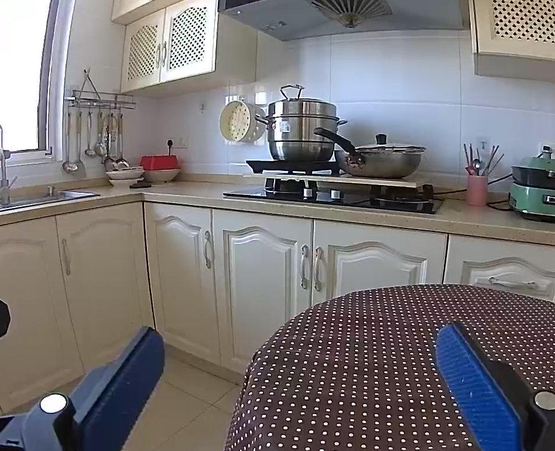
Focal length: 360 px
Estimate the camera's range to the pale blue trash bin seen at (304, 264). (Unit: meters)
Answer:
not visible
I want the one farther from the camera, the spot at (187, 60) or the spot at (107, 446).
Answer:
spot at (187, 60)
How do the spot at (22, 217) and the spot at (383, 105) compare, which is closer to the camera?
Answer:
spot at (22, 217)
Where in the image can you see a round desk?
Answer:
(392, 335)
